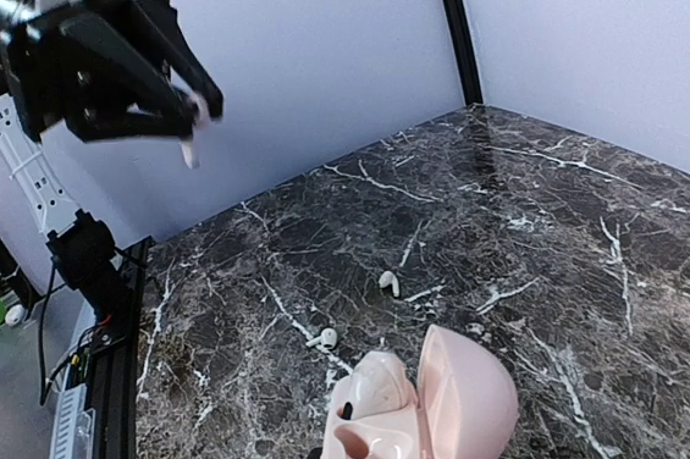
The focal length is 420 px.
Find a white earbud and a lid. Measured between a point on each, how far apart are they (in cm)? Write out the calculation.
White earbud: pixel (380, 388), depth ≈ 8.9 cm
Lid: pixel (468, 394), depth ≈ 7.2 cm
Gap in the image plane ≈ 1.6 cm
Depth gap = 8.9 - 7.2 = 1.7 cm
Total distance = √(gap in the image plane² + depth gap²) = √(1.6² + 1.7²) = 2.3 cm
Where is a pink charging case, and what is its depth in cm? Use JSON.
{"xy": [453, 429], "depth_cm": 6.8}
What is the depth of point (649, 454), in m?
0.209
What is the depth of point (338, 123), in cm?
77.4
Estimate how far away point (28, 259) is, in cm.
61.9
